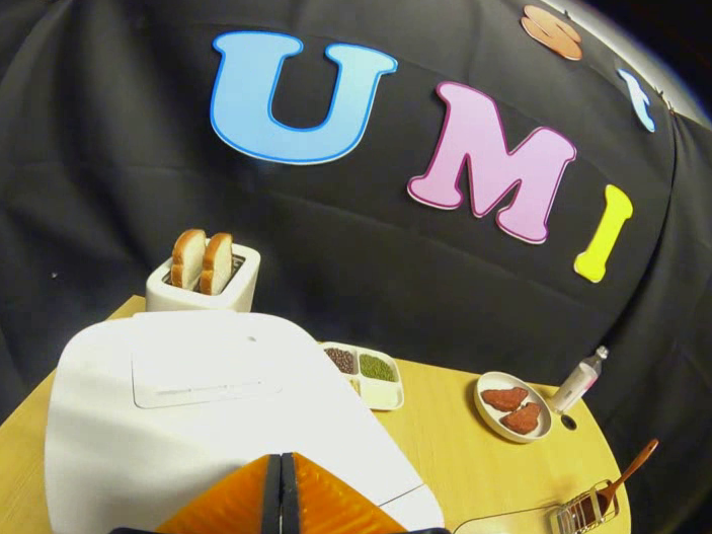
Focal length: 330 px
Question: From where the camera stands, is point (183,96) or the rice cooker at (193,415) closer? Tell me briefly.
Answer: The rice cooker at (193,415) is in front.

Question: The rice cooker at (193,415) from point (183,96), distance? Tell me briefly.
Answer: Approximately 23.5 inches.

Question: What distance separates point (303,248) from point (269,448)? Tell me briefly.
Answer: Roughly 19.2 inches in a straight line.

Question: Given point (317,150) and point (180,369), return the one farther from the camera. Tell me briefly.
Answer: I think point (317,150).

